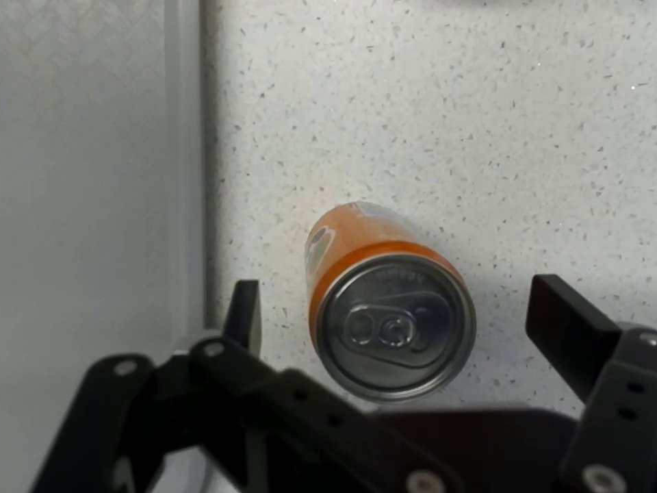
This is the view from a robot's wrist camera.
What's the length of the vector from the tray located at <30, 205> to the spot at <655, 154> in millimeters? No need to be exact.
323
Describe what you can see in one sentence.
An orange drink can with a silver top stands on a speckled white surface between two black gripper fingers, with a grey tray-like object to the left.
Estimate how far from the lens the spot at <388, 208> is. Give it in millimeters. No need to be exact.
268
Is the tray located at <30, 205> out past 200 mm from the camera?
Yes
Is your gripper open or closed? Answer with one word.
Open
